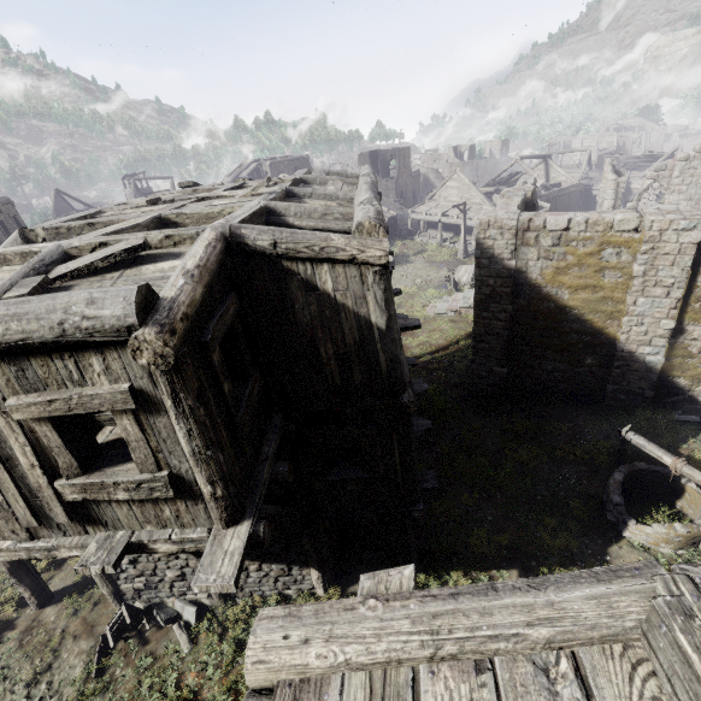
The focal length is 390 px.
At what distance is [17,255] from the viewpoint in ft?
18.4

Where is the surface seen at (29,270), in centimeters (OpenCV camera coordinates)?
(-410, -104, 502)

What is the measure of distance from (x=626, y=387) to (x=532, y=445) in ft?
12.5

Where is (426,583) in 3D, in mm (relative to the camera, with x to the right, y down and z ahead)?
(1764, 5293, 8886)

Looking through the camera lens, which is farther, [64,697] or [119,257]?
[64,697]

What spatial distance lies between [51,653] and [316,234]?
10909mm

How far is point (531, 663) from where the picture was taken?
203 centimetres

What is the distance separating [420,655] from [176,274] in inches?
163

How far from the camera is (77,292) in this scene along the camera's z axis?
3.71m

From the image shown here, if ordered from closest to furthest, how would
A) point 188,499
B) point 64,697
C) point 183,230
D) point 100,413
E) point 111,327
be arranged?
point 111,327 → point 188,499 → point 183,230 → point 100,413 → point 64,697

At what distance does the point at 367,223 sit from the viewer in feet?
18.1

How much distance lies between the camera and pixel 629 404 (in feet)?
43.7

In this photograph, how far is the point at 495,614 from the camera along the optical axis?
7.04 feet

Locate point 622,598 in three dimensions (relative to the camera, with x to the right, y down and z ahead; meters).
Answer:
(1.41, 1.28, 2.00)

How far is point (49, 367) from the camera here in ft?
13.0

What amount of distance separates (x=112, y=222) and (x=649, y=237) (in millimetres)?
13627

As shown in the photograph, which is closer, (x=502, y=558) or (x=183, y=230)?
(x=183, y=230)

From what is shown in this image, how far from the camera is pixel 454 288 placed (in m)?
27.2

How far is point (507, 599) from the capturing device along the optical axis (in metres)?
2.17

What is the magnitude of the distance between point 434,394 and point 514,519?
644 cm

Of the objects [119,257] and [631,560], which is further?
[631,560]

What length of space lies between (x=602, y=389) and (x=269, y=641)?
14.9 meters

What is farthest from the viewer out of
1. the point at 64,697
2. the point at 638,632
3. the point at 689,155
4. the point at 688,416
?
the point at 689,155
